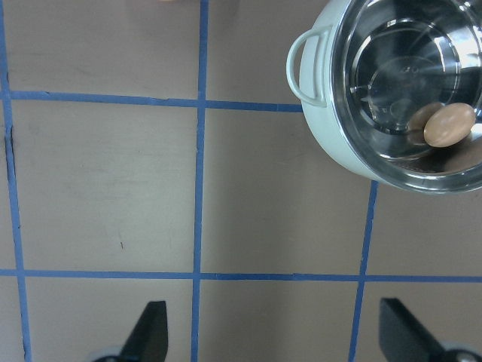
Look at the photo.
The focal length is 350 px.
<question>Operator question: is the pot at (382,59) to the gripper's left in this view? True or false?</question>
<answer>false</answer>
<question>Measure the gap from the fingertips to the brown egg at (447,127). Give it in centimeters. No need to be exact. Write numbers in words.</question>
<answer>thirty-four centimetres</answer>
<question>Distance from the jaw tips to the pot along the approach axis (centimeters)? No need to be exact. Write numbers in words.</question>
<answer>twenty-six centimetres</answer>
